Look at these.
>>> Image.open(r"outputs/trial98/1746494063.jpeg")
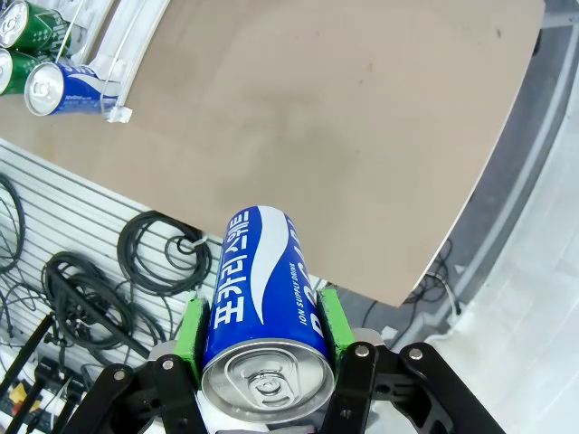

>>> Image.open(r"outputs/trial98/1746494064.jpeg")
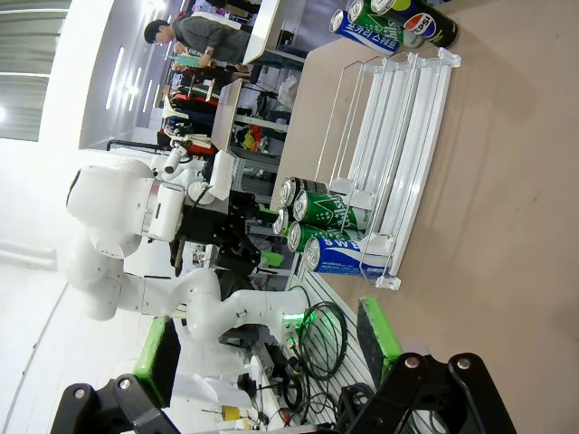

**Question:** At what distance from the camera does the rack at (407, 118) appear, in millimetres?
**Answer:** Looks like 515 mm.

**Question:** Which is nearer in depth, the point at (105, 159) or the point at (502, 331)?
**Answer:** The point at (502, 331), I think.

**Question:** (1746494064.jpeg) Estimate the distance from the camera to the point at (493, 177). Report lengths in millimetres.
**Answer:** Maybe 355 mm.

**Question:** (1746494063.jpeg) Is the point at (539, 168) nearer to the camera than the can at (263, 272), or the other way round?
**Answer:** The nearer one is the can at (263, 272).

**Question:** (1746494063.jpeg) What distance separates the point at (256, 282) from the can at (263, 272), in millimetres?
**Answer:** They're about 8 mm apart.

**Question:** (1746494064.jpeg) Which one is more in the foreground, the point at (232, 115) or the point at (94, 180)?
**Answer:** The point at (94, 180).

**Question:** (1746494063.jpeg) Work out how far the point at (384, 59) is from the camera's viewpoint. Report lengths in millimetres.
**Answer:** That's 374 mm.

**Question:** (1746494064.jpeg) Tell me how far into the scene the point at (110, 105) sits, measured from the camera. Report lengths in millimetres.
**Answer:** Estimated at 4158 mm.

